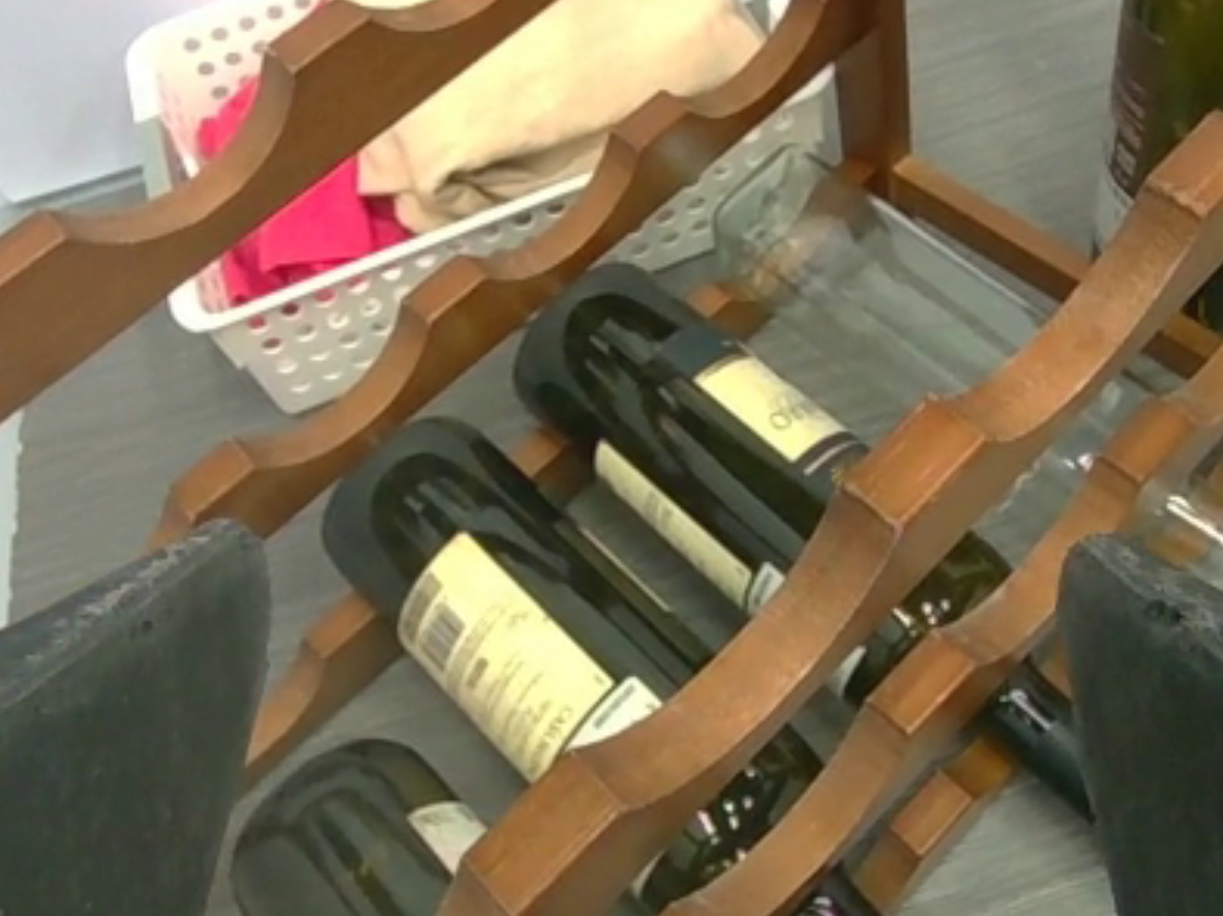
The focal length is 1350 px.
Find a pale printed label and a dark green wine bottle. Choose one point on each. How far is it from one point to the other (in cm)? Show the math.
Pale printed label: pixel (743, 383), depth ≈ 48.2 cm
Dark green wine bottle: pixel (541, 631), depth ≈ 43.9 cm
Gap in the image plane ≈ 10.6 cm
Depth gap = 48.2 - 43.9 = 4.3 cm
Total distance = sqrt(gap in the image plane^2 + depth gap^2) = sqrt(10.6^2 + 4.3^2) = 11.4 cm
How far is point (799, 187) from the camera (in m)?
0.549
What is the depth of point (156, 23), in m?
0.692
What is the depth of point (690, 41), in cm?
59.8
